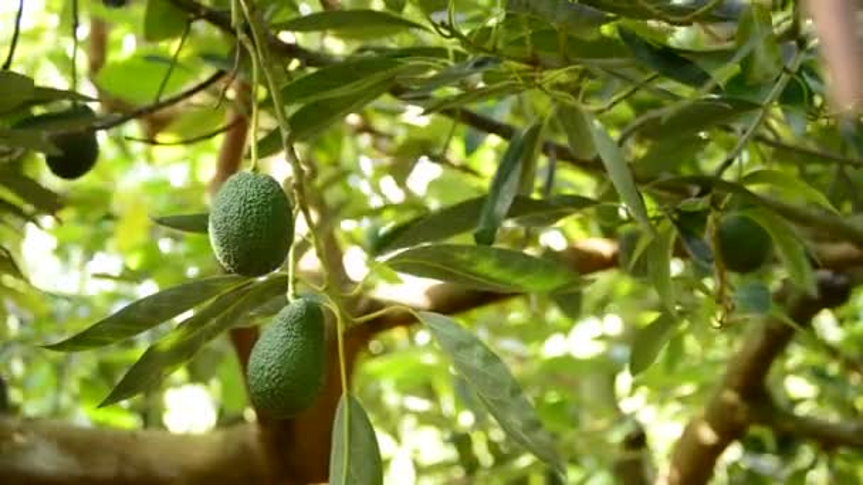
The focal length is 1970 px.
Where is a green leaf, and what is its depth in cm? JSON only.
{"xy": [470, 216], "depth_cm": 182.6}
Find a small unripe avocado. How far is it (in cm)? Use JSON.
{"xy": [288, 360], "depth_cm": 142.5}
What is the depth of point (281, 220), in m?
1.442
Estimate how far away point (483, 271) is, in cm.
157.0
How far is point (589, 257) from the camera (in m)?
2.385
